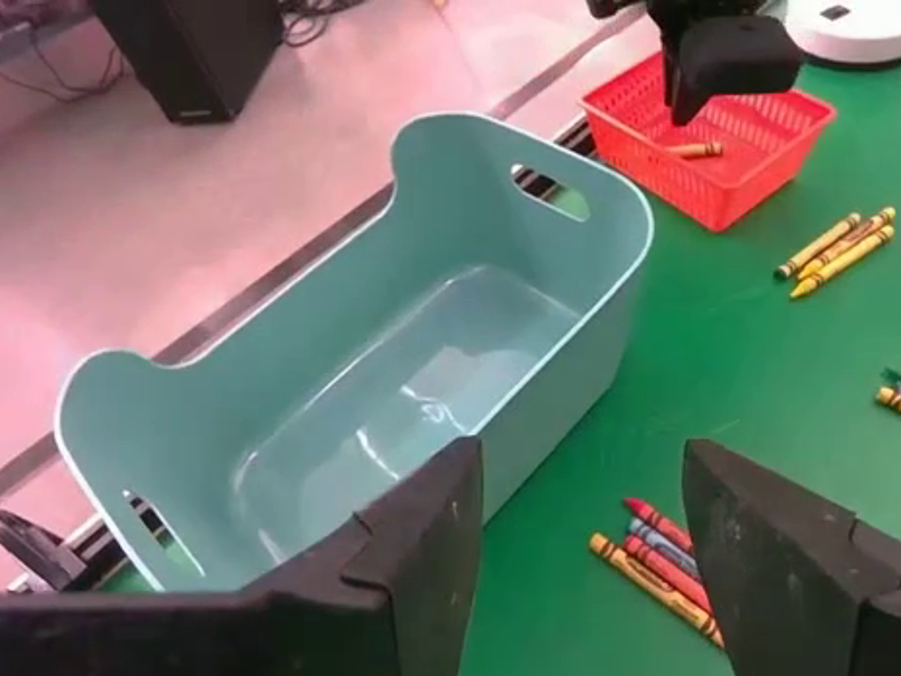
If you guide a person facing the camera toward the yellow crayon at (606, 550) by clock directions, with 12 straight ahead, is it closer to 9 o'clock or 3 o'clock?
9 o'clock.

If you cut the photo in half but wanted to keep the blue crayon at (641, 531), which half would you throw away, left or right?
Left.

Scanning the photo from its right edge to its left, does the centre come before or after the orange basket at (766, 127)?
After.

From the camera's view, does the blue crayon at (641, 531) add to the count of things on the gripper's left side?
No.

